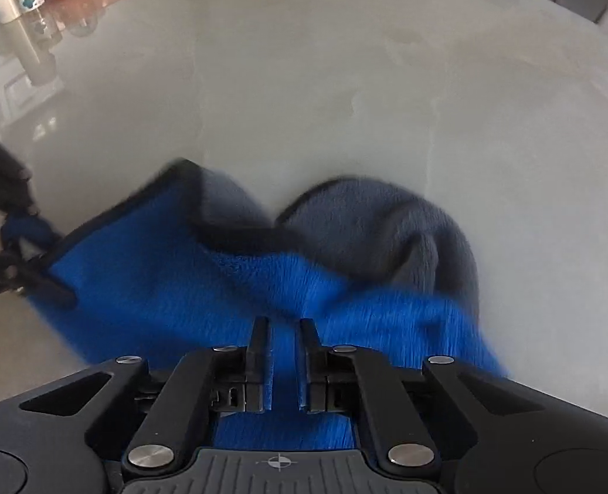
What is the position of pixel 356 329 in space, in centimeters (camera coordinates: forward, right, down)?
(19.3, 2.3, 3.7)

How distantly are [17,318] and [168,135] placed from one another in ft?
0.618

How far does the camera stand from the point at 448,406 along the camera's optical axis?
75 millimetres

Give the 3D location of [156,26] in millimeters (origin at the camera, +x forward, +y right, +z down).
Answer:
(474, -181, -272)

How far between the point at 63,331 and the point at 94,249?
55 millimetres

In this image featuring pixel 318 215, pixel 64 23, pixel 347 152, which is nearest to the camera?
pixel 318 215

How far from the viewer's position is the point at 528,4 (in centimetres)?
43.8

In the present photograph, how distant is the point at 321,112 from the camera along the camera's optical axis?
339mm

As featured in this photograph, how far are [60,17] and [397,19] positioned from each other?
1.729 feet

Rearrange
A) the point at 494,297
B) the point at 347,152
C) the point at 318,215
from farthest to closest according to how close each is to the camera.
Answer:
the point at 347,152
the point at 318,215
the point at 494,297

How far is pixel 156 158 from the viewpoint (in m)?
0.330

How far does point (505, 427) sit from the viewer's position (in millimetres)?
63

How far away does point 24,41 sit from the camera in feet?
1.730

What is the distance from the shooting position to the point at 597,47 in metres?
0.378

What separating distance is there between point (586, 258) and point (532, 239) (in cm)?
4.0

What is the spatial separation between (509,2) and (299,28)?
0.270 meters

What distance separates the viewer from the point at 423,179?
29.1 centimetres

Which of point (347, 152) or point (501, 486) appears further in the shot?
point (347, 152)

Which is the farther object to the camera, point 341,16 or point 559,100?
point 341,16

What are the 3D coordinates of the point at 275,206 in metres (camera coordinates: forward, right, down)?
(0.289, -0.018, -0.026)

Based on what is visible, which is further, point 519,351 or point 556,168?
point 556,168

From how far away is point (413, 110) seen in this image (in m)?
0.333

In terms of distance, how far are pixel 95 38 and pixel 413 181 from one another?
0.455 meters
